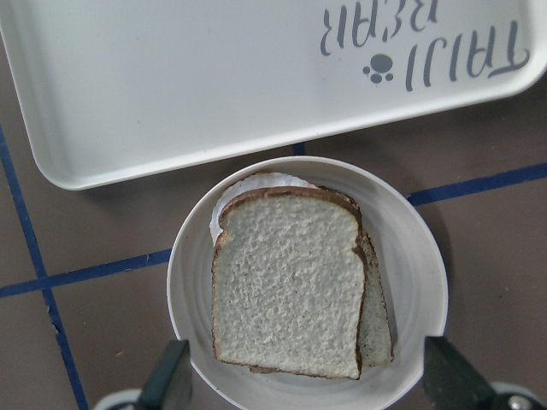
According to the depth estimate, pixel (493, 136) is 270 mm from the camera.
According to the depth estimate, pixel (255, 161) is 297 mm from the camera.
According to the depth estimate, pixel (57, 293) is 338 mm from the camera.
